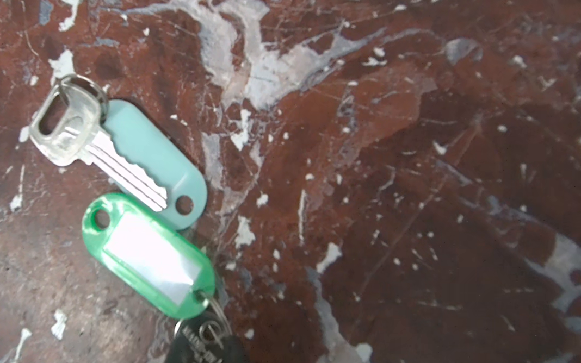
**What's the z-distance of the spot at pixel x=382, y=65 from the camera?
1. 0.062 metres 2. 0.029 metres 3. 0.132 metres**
3

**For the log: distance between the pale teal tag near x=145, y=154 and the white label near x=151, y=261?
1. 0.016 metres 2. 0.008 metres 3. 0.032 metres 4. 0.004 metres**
3

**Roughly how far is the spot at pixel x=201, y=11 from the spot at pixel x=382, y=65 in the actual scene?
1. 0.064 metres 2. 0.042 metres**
1

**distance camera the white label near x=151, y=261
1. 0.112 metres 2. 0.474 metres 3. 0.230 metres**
1

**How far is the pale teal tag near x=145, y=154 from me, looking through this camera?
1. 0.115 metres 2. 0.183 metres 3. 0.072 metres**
1

